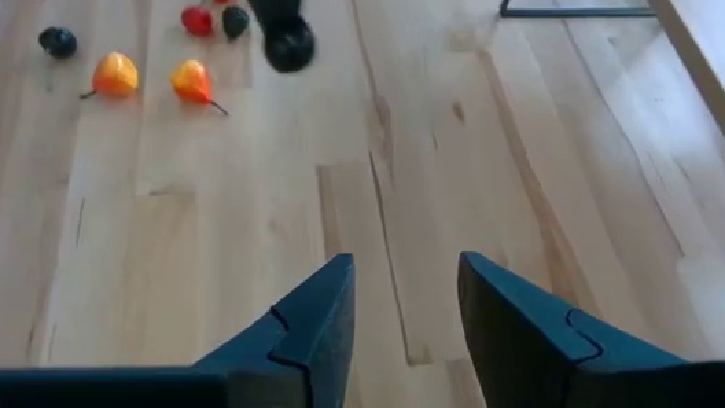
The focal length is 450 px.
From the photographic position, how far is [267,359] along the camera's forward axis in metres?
0.060

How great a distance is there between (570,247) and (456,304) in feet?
0.338

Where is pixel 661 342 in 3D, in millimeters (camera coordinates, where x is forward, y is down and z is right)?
(308, 98, 210)

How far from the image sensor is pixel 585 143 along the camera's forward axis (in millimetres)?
380

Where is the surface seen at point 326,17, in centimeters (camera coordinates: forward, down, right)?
(41.9, -17.5, -3.4)

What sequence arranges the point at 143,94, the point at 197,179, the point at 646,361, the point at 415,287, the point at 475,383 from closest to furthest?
the point at 646,361, the point at 475,383, the point at 415,287, the point at 197,179, the point at 143,94

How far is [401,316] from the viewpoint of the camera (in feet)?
0.992

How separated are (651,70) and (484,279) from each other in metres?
0.448

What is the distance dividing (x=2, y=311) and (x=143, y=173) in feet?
0.395

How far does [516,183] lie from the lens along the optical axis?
356 mm

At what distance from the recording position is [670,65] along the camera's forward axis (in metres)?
0.433

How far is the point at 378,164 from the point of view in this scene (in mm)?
353

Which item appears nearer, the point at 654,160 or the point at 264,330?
the point at 264,330

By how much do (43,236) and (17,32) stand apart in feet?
0.651

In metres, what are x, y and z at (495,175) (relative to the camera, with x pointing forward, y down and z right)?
(0.359, -0.023, 0.107)

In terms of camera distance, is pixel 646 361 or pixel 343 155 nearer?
pixel 646 361

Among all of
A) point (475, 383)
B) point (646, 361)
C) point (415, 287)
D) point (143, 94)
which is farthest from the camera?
point (143, 94)

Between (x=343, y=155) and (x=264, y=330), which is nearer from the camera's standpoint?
(x=264, y=330)

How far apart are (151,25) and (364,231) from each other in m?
0.268

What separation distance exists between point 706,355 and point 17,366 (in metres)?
0.450

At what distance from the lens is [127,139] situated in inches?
13.54

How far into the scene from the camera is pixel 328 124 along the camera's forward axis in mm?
366

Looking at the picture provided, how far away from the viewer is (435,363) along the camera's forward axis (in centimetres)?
29.0
